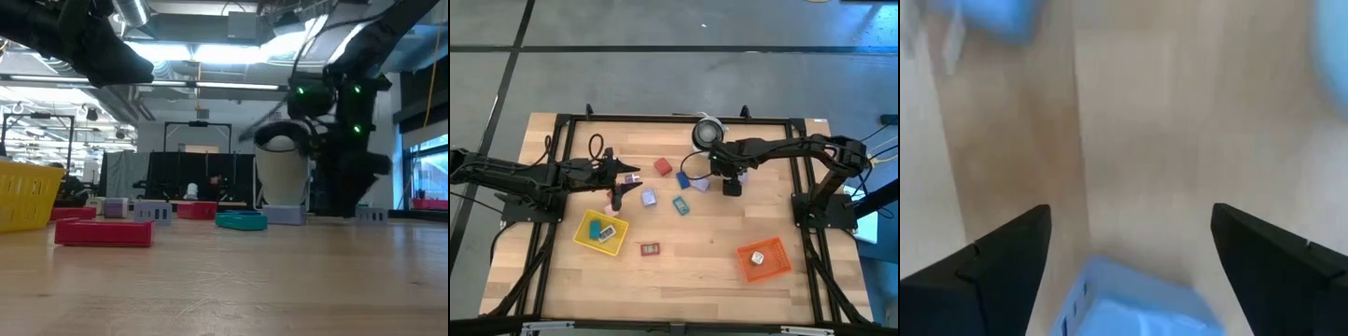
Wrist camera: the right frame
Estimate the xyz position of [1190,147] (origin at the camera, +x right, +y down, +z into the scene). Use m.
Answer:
(0.027, -0.008, 0.124)

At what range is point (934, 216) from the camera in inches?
4.24

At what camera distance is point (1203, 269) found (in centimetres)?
13.9

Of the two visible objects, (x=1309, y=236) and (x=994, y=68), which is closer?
(x=994, y=68)

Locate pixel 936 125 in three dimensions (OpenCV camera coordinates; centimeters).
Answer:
(-6.5, -1.5, 10.1)

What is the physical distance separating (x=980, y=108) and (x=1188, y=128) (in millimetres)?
78

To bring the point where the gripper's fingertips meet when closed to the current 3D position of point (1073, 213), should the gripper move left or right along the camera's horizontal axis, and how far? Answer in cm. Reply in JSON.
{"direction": "left", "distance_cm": 2.4}

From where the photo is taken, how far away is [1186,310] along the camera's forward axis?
0.468 feet

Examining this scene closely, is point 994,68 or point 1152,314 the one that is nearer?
point 994,68

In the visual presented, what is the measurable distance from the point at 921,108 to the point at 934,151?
15 millimetres

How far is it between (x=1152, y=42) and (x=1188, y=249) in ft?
0.29

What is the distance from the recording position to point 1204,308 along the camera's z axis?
145 mm

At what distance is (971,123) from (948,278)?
2.48 inches

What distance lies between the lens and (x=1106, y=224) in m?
0.12

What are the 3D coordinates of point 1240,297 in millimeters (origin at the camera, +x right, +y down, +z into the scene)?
(34, 38, 92)

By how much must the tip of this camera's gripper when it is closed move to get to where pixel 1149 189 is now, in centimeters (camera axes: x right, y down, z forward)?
(0.6, -0.9, 1.5)

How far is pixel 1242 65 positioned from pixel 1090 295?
113 mm

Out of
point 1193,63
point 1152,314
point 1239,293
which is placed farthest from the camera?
point 1152,314

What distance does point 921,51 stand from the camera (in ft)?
0.31

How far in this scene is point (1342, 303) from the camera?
57mm

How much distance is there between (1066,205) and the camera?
0.12 meters

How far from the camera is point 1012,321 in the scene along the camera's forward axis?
0.242 feet

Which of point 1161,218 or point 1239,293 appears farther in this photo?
point 1161,218

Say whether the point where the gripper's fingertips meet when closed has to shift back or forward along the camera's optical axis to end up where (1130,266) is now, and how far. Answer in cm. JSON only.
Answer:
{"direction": "forward", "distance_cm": 2.1}

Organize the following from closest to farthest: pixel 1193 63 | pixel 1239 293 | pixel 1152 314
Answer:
pixel 1239 293
pixel 1193 63
pixel 1152 314

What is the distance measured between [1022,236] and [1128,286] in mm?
70

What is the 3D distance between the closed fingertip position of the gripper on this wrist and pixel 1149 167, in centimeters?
2.3
